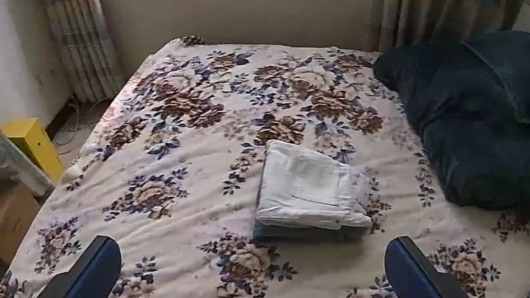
Question: the depth at the white fabric at (308, 189) (meters)?
Answer: Roughly 0.747 m

Question: Judging by the image, how wide do you think the white fabric at (308, 189) is (meters)?
Answer: Roughly 0.266 m

Question: Estimate, in the real 3D scene, the distance from the white fabric at (308, 189) to the cardboard box at (13, 214). Measure in meters.
Answer: Roughly 1.361 m

